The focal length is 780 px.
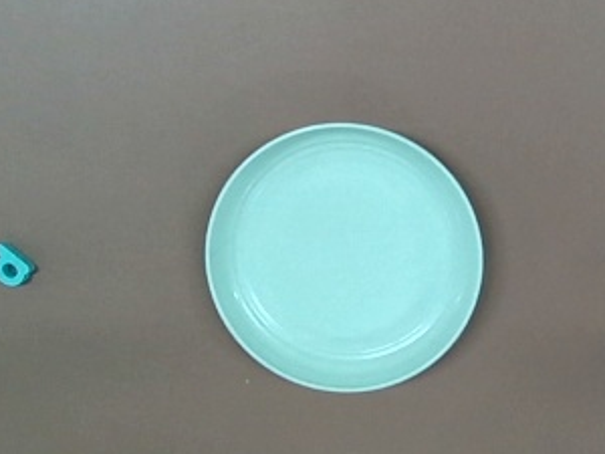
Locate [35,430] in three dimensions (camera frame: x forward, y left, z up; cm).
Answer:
(66.8, 20.9, -16.2)

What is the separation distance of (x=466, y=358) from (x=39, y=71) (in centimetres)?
38.1

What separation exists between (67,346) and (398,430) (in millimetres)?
266

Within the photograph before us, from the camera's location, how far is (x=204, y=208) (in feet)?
1.974

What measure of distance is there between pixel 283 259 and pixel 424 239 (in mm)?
106

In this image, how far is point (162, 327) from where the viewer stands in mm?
629

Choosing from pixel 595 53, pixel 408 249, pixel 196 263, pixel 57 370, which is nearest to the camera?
pixel 595 53

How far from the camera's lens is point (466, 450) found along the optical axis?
1.968ft

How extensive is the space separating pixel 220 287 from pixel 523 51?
0.908 feet

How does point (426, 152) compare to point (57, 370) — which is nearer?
point (426, 152)

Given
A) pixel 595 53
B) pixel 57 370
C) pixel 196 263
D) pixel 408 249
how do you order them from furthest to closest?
pixel 57 370, pixel 196 263, pixel 408 249, pixel 595 53

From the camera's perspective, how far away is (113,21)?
58.5cm

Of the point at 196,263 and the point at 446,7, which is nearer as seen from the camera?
the point at 446,7

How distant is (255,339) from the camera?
0.598m

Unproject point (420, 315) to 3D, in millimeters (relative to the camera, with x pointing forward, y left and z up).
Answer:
(578, -88, -66)

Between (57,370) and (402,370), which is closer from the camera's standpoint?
(402,370)

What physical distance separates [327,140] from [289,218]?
67 mm

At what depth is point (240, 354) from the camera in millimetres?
620

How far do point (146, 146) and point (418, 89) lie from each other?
20.6 centimetres

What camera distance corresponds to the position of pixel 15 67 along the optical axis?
608mm

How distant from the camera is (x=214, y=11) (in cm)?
56.9

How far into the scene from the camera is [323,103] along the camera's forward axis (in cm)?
56.7

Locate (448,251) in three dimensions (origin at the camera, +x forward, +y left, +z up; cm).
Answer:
(56.3, -10.7, -1.8)
